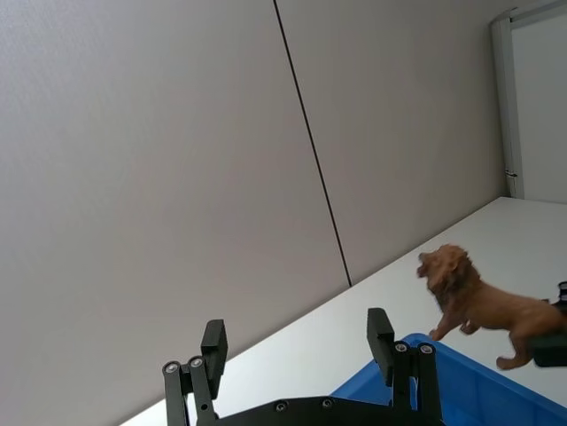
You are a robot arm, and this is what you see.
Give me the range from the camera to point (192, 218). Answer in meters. 0.470
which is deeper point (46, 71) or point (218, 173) point (218, 173)
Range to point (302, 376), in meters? 0.441
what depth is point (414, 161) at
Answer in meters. 0.632
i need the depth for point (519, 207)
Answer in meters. 0.686
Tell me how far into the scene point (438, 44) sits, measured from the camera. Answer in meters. 0.612
